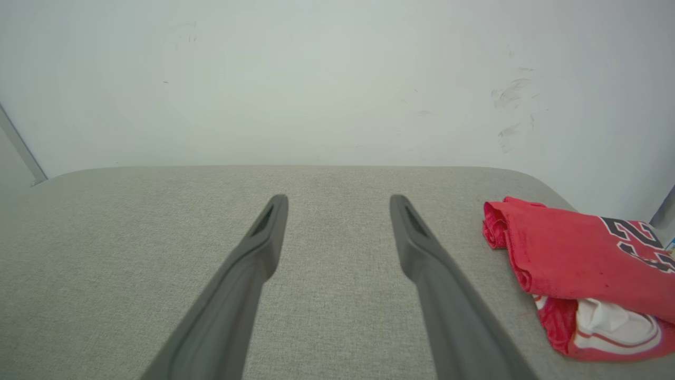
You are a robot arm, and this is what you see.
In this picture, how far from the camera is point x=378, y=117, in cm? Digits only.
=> 64.3
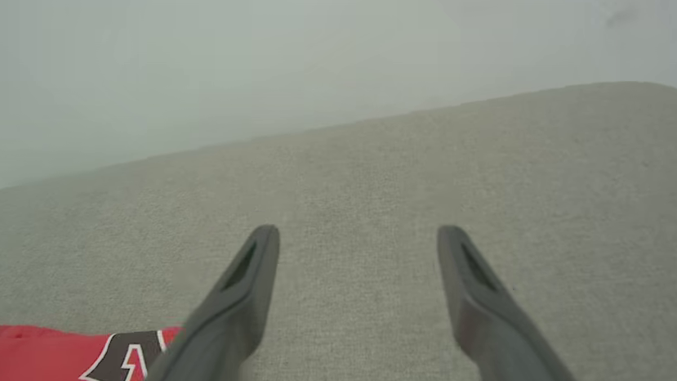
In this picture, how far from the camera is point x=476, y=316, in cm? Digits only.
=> 7.7
